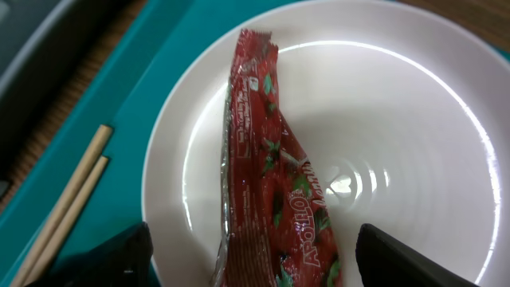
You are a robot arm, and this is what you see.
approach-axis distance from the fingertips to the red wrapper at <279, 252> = 1.1 centimetres.
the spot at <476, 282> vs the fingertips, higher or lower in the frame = Lower.
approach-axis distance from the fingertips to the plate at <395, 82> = 6.1 centimetres.
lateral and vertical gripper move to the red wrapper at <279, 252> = Right 1.2 centimetres, then down 2.0 centimetres.
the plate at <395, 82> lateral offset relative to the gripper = Right 7.3 centimetres.
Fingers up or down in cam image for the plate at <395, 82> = Up.
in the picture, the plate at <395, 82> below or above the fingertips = Above.
